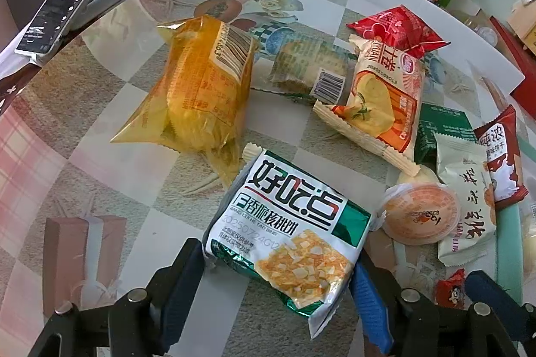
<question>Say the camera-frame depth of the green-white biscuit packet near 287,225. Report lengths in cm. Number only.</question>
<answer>10.6</answer>
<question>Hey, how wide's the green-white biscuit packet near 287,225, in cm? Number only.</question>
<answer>6.2</answer>
